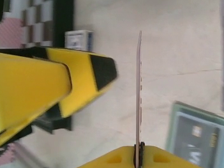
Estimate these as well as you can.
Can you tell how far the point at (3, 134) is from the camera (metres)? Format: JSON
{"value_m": 0.126}

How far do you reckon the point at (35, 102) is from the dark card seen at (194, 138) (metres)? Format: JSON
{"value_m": 0.218}

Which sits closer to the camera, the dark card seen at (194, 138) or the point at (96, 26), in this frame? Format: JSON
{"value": "dark card seen at (194, 138)"}

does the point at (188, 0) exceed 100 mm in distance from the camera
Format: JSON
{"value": true}

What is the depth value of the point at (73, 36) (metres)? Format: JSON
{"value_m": 0.462}

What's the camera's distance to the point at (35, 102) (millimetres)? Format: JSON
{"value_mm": 122}

